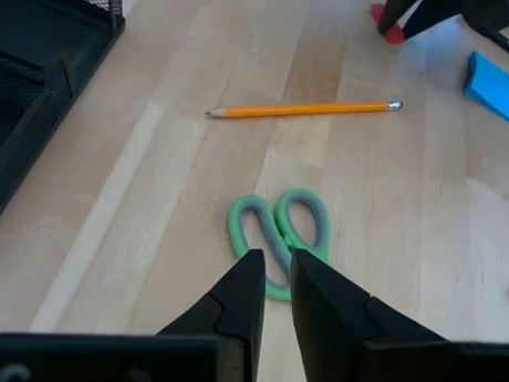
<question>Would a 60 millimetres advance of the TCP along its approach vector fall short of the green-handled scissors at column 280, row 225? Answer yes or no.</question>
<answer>Yes.</answer>
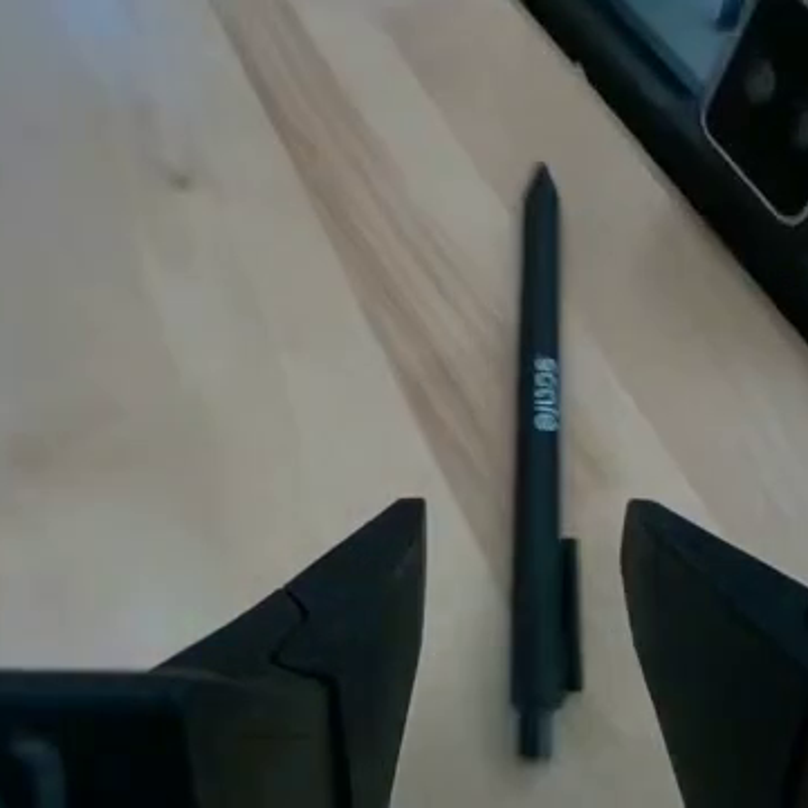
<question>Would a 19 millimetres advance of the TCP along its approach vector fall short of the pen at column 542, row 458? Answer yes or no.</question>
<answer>Yes.</answer>
